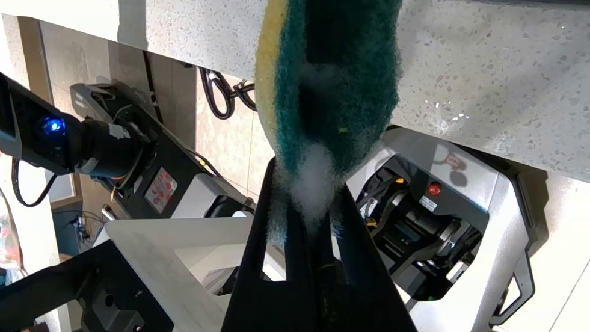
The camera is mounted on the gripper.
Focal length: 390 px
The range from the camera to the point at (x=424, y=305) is 102.9 cm.
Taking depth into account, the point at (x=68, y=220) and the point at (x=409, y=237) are 302.6 cm apart.
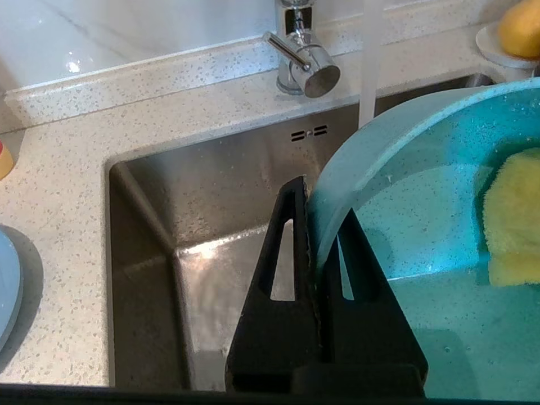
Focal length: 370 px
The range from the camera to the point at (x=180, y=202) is 51.2 cm.
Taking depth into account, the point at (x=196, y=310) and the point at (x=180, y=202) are 15.9 cm apart.
